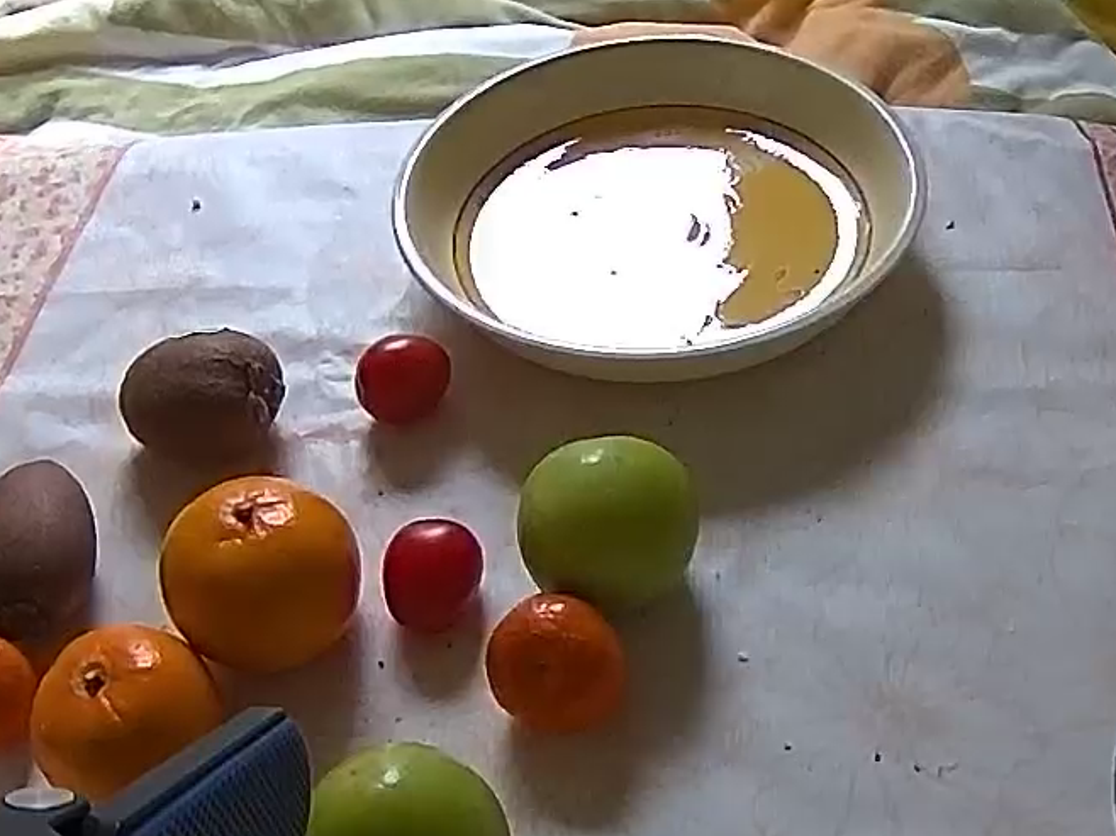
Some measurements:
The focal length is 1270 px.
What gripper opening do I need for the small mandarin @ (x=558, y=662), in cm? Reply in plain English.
The width across the small mandarin @ (x=558, y=662) works out to 4.0 cm.
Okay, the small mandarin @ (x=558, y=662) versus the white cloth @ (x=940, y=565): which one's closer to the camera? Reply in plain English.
Of the small mandarin @ (x=558, y=662) and the white cloth @ (x=940, y=565), the camera is closer to the small mandarin.
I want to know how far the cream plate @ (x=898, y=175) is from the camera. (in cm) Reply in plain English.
The estimated depth of the cream plate @ (x=898, y=175) from the camera is 48.0 cm.
